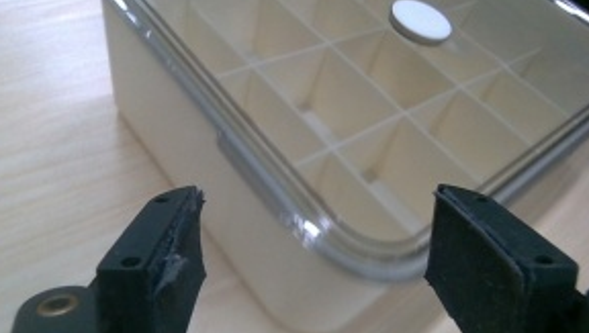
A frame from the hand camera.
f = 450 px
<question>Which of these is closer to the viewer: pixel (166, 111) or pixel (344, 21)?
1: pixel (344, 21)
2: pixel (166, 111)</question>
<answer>2</answer>
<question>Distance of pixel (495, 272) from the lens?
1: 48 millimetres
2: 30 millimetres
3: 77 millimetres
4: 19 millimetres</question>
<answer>3</answer>
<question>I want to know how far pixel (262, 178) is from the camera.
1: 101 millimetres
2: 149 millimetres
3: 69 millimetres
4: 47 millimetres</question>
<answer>2</answer>
